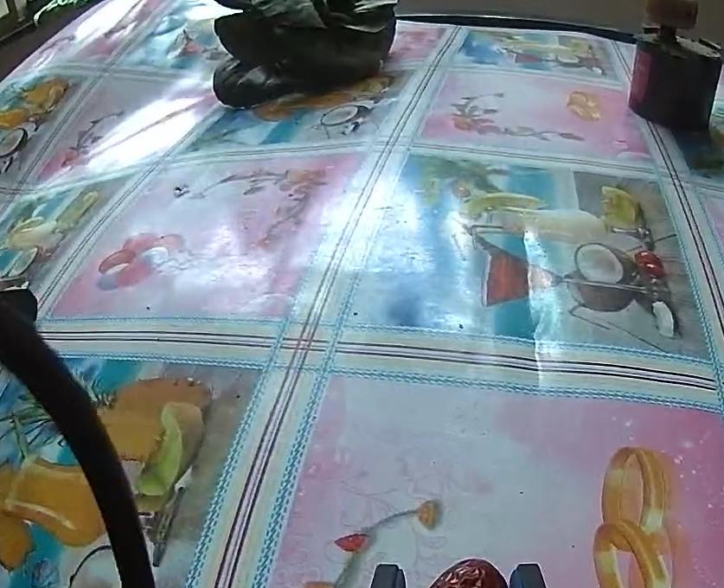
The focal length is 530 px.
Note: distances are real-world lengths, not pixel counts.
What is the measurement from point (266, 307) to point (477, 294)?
0.077 metres

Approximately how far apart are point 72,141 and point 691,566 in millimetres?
478

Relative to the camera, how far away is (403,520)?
0.425 ft

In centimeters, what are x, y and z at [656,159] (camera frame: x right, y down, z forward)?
(15.7, -8.6, 26.2)

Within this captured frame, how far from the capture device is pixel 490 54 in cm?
40.7

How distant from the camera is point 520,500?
0.420ft

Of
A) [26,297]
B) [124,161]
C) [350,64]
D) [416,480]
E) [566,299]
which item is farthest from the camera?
[350,64]

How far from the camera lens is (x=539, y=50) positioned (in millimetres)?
417

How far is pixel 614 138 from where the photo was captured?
28.2 cm

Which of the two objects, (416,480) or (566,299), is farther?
(566,299)

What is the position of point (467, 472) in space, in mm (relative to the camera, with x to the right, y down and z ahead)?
(29, 48, 137)

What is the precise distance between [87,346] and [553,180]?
0.726ft

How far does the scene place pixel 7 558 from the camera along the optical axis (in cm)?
13.9

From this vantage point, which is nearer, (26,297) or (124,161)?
(26,297)

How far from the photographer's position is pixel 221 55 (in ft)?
1.489

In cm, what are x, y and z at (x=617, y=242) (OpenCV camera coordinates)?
(10.3, -2.6, 20.5)

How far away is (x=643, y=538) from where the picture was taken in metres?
0.113

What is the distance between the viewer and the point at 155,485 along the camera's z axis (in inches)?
5.92

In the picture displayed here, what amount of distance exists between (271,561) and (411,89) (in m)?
0.312

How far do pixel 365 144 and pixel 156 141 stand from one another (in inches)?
6.54

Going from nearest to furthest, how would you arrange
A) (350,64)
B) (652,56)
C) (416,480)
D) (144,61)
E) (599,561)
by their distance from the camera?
(599,561) < (416,480) < (652,56) < (350,64) < (144,61)

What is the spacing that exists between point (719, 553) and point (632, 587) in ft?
0.093

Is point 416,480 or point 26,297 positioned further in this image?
point 26,297
